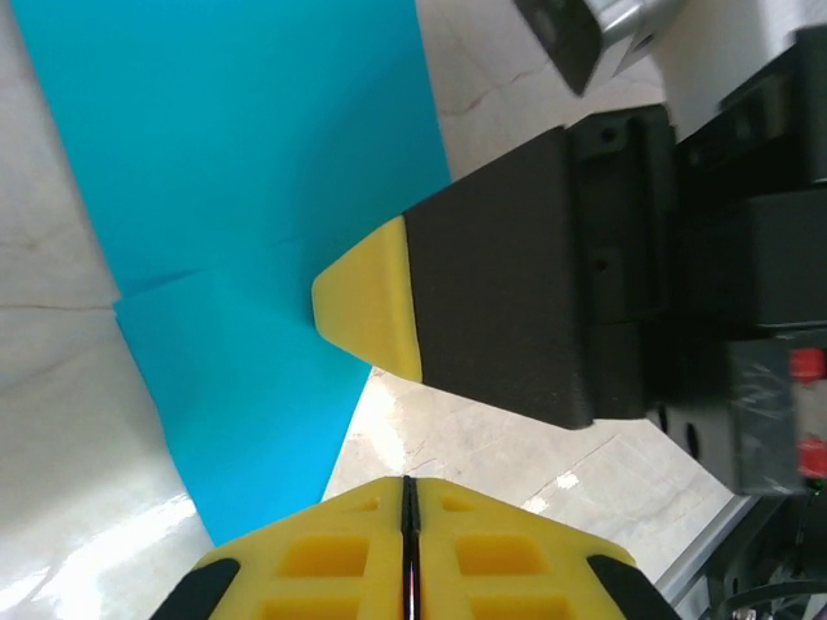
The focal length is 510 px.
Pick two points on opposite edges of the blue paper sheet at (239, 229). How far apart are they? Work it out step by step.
Real size ~ 9.5 cm
Opposite edges: (112, 273), (443, 161)
Size in pixels = sqrt((443 - 112)**2 + (273 - 161)**2) = 349 px
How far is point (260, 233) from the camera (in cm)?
12.6
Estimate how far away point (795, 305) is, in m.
0.070
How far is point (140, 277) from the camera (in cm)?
11.2
